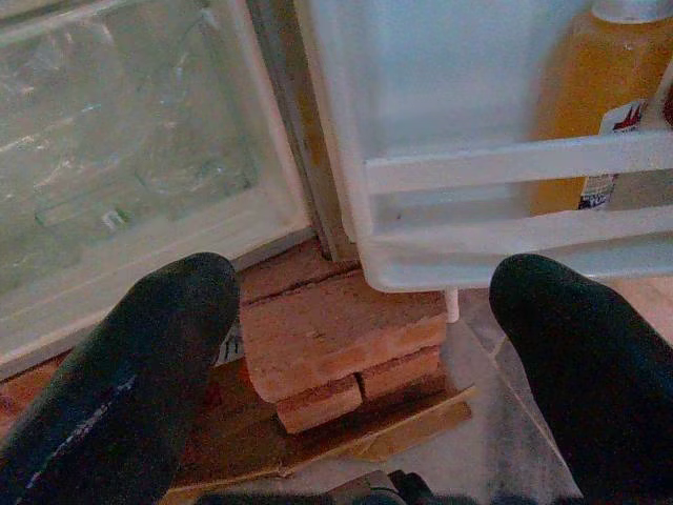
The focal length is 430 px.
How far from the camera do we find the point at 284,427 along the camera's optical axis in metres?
0.516

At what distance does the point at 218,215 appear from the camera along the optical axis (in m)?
0.459

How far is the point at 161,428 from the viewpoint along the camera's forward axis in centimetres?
6.8

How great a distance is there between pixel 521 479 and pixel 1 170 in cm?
63.1

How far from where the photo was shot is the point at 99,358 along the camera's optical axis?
2.42 inches

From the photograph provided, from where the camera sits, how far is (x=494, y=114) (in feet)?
0.940

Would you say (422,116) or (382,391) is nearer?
(422,116)

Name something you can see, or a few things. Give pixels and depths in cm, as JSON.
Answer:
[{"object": "bricks", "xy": [338, 348], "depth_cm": 40.5}]

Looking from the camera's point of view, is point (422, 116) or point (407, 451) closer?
point (422, 116)

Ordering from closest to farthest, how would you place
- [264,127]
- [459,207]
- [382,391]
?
[459,207]
[264,127]
[382,391]

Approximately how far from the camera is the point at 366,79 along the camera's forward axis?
25.1 cm

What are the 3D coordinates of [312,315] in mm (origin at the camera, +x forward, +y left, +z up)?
(427, 26, -63)

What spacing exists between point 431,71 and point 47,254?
42.2 centimetres

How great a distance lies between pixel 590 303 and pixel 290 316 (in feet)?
1.226

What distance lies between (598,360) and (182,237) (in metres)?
0.433

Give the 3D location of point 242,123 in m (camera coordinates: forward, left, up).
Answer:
(0.440, 0.100, 0.132)

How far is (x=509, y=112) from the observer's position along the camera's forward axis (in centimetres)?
28.4

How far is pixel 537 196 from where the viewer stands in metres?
0.258
